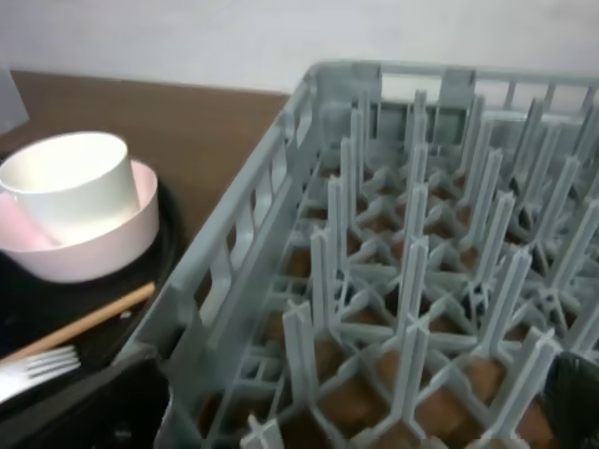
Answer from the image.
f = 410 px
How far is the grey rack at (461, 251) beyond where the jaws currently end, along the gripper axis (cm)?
22.5 cm
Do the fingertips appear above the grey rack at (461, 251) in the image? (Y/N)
N
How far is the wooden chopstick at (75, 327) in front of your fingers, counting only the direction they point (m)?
0.140 m
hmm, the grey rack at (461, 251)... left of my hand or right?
Right
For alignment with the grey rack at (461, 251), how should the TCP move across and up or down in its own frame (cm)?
8.5 cm to the right, 8.9 cm down
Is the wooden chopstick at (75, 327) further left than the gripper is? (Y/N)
Y
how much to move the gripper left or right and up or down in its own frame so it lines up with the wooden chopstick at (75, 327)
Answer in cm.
18.8 cm to the left, 10.2 cm down
